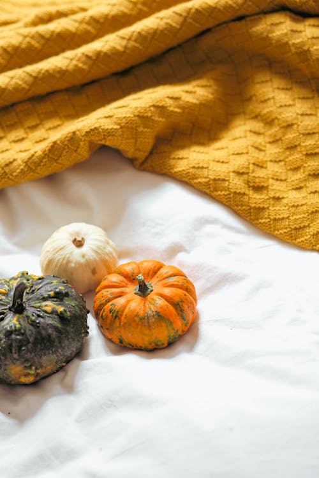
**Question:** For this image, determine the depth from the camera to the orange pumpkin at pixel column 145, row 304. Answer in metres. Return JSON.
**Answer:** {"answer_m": 0.733}

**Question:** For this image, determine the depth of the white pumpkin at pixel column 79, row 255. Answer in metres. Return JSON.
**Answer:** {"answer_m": 0.793}

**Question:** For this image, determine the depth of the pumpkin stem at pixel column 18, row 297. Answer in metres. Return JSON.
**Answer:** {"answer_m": 0.704}

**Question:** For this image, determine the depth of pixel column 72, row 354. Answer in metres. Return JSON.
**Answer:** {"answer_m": 0.727}

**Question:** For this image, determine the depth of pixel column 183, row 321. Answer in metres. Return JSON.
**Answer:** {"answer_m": 0.740}

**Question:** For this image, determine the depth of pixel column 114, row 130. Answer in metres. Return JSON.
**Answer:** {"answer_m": 0.873}

